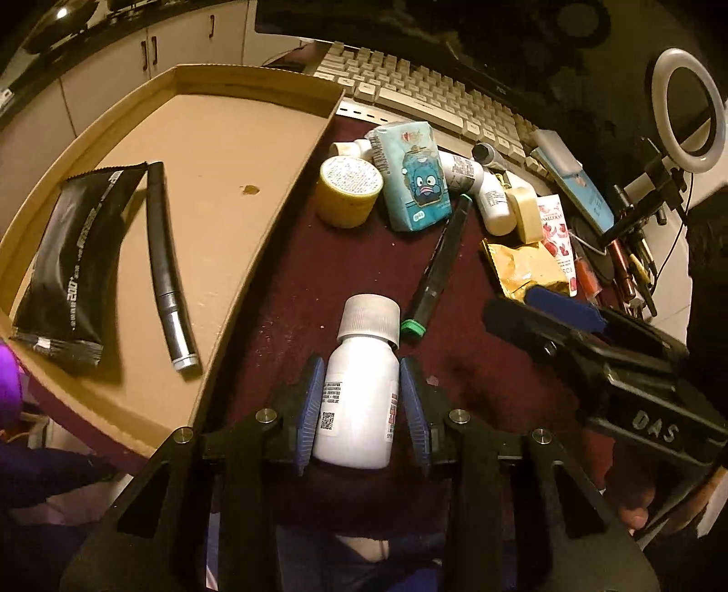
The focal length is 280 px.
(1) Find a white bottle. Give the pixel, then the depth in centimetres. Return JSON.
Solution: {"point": [360, 392], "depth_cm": 10.6}
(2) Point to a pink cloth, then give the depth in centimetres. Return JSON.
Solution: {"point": null, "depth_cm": null}
